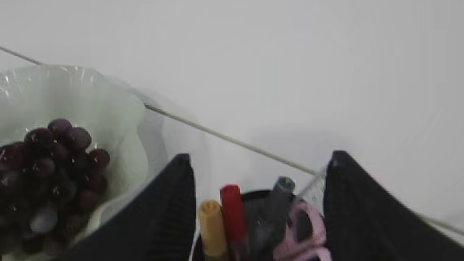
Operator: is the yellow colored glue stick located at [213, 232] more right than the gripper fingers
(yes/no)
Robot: no
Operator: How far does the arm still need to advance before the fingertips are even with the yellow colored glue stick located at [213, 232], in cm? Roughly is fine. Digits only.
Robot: 6
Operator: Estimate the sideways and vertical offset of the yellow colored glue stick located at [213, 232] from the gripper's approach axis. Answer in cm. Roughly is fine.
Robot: left 2, down 9
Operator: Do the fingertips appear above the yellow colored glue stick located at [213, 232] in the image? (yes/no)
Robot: yes
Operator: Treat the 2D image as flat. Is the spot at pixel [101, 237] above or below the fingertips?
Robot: below
